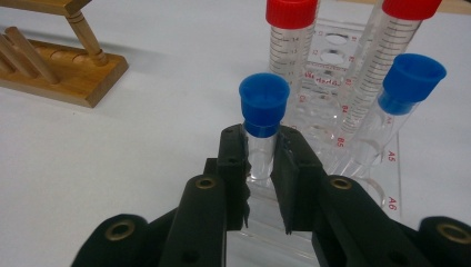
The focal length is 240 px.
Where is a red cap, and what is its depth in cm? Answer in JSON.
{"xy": [290, 13], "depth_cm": 9.6}
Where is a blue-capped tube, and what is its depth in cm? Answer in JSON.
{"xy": [263, 88], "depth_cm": 7.3}
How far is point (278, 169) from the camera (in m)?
0.090
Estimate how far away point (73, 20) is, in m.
0.213
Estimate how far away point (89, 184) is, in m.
0.189
